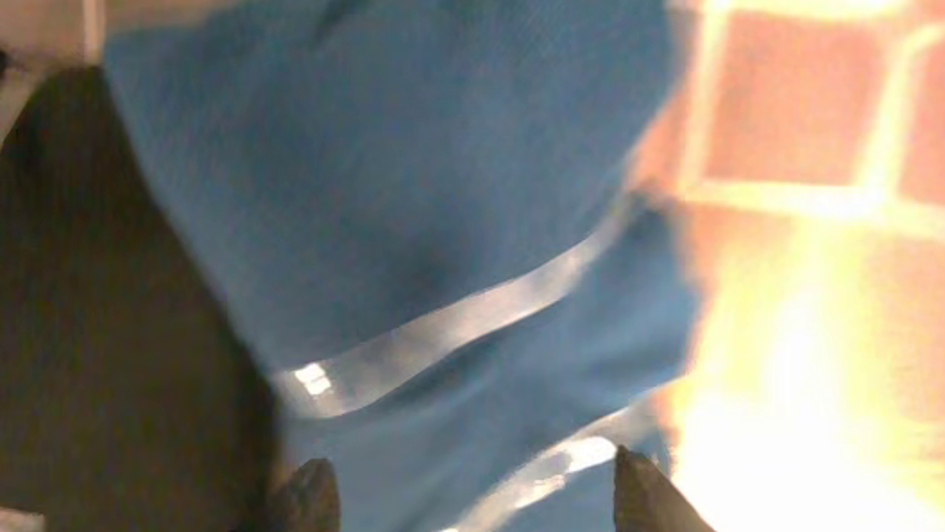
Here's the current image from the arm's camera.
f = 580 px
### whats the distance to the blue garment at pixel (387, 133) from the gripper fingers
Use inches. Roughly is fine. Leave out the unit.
4

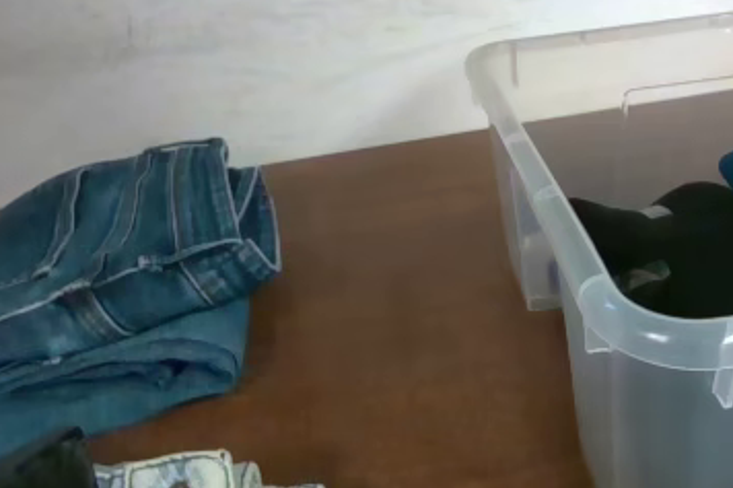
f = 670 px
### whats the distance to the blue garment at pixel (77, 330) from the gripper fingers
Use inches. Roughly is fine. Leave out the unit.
12

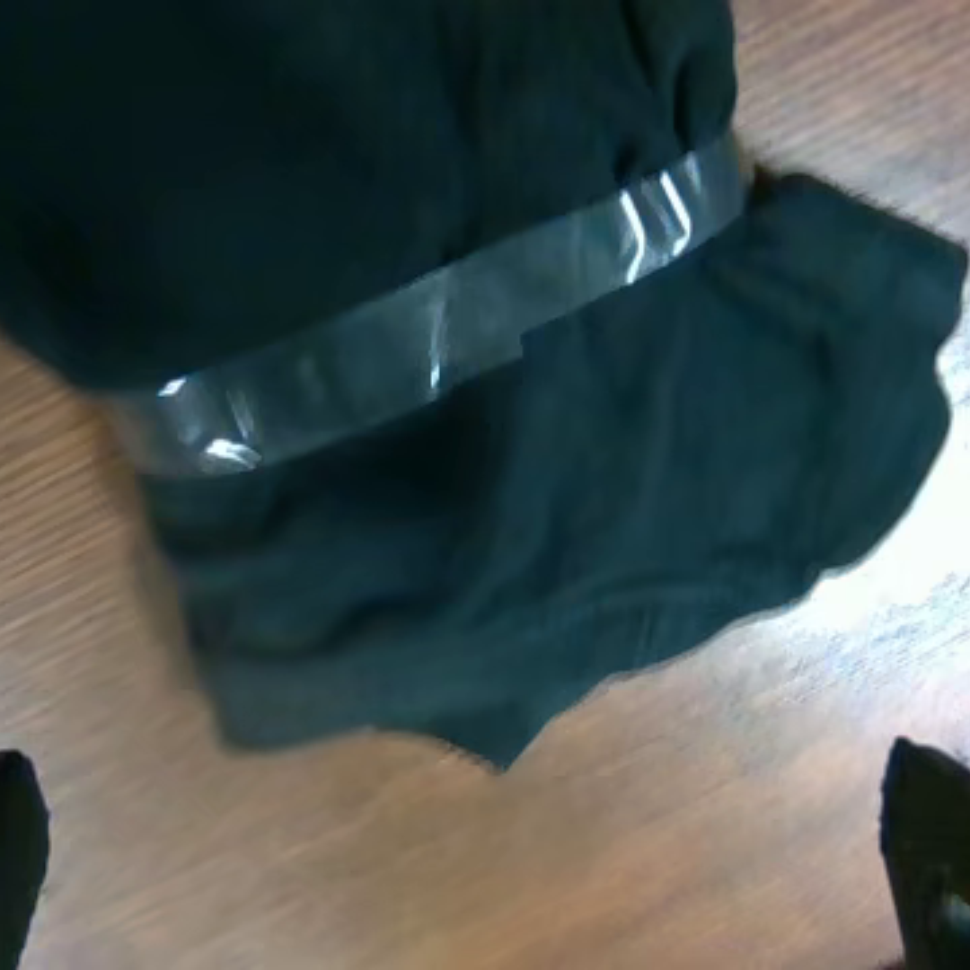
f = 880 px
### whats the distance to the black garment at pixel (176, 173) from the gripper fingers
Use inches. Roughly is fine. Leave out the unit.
3

